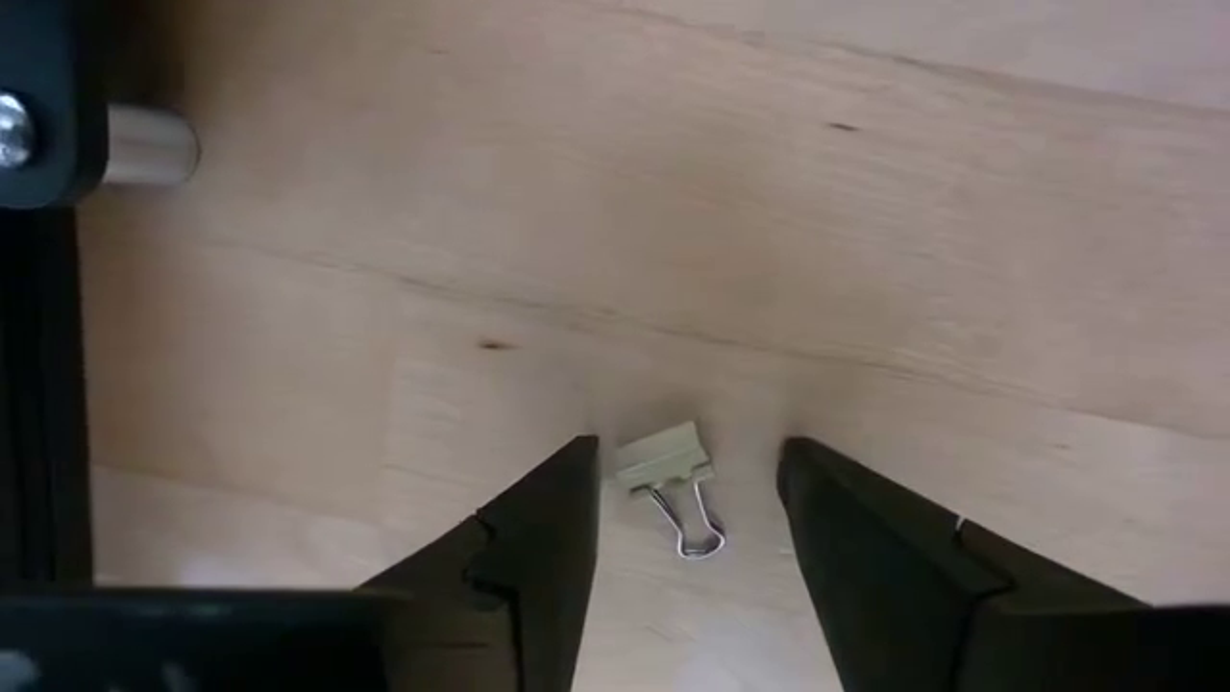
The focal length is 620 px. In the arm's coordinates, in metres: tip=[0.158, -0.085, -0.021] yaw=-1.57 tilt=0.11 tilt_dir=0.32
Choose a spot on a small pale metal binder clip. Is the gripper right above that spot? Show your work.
Small pale metal binder clip: pixel (673, 483)
Going straight down, the gripper lands at: (678, 460)
Offset right in the picture: about -0.001 m
Offset up in the picture: about -0.003 m
Picture right, in the arm's axes = (cos(yaw), sin(yaw)) = (cos(-1.57), sin(-1.57)) = (0.001, -1.000)
Picture up, in the arm's axes = (-sin(yaw), cos(yaw)) = (1.000, 0.001)
Move = offset right * picture right + offset up * picture up = -0.001 * (0.001, -1.000) + (-0.003) * (1.000, 0.001) = (-0.003, 0.001) m
Goal = tip + move = (0.158, -0.085) + (-0.003, 0.001) = (0.155, -0.084) m
Distance to move = sqrt((-0.003)^2 + 0.001^2) = 0.003 m
Lined up (within 0.02 m)? 0.003 < 0.02, so yes
